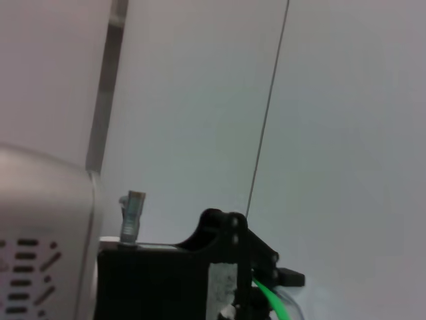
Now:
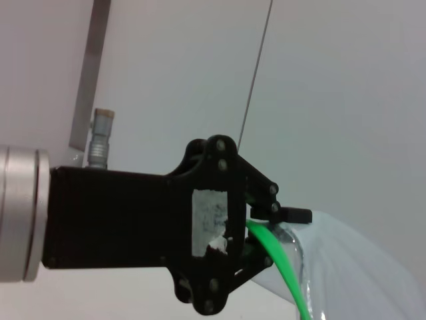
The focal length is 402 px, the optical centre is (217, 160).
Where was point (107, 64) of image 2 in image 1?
[120, 103]
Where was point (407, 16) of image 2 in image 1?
[417, 58]
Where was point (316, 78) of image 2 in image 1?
[329, 117]
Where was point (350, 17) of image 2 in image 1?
[360, 59]
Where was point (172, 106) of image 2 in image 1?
[185, 144]
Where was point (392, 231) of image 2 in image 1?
[414, 271]
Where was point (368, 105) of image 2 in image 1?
[383, 144]
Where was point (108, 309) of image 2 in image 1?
out of view
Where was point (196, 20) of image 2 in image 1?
[207, 61]
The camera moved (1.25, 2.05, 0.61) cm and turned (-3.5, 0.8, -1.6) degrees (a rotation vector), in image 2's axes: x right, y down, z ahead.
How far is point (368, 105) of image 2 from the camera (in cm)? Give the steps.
In image 1: (383, 144)
Lens distortion: small
With the camera's turn undone = (383, 144) rotated by (3.5, -0.8, 1.6) degrees = (378, 124)
Parallax in y = 124 - 105 = 19 px
Pixels from centre = 124 - 160 = -36 px
Depth = (focal length * move down - pixels from centre * move ahead) / parallax = (402 * 2.05 - (-36) * 0.61) / 19 = (824.1 - (-21.96)) / 19 = 846.06 / 19 = 44.5 cm
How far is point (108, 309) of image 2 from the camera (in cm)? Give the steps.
In image 1: out of view, so can't triangulate
Depth ≈ 41.4 cm
